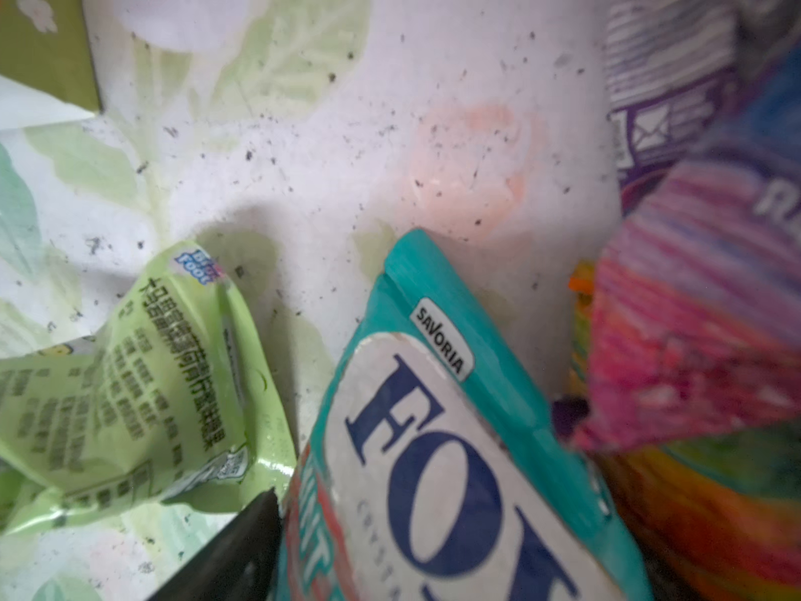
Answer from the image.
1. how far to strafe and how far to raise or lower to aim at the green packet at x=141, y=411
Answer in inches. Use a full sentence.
Relative to where the gripper currently aims, the green packet at x=141, y=411 lies 2.7 inches left and 1.3 inches up.
